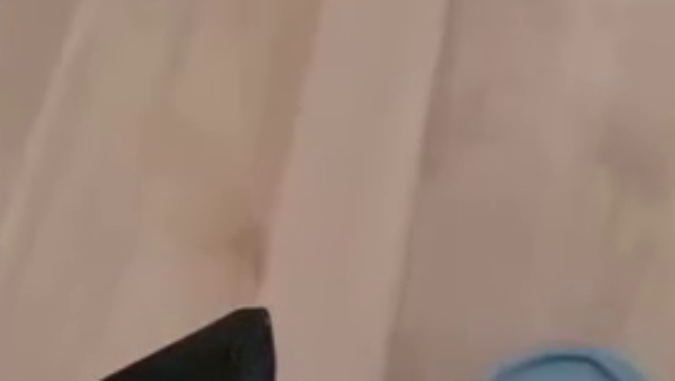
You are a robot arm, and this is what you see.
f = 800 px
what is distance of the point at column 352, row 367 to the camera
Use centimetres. 25.8 centimetres
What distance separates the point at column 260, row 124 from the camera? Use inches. 11.6 inches
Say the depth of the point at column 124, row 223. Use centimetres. 28.9 centimetres
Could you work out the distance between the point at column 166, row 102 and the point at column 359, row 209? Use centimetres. 8.2 centimetres
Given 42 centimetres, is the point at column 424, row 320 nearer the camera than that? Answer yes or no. yes
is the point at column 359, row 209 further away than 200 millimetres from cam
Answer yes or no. yes
